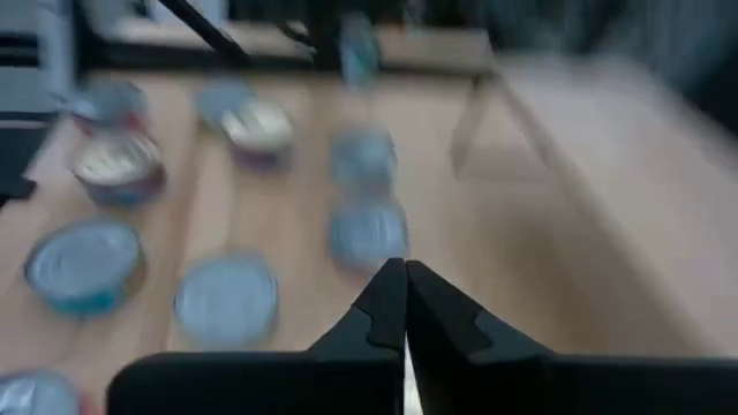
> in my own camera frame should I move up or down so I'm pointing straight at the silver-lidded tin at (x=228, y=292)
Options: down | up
down
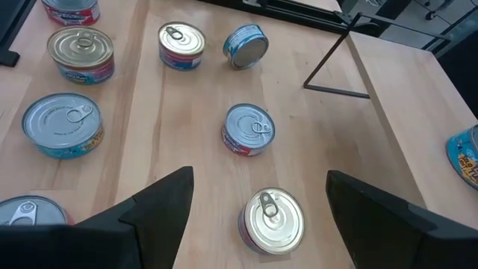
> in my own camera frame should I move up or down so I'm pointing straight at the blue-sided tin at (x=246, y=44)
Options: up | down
up
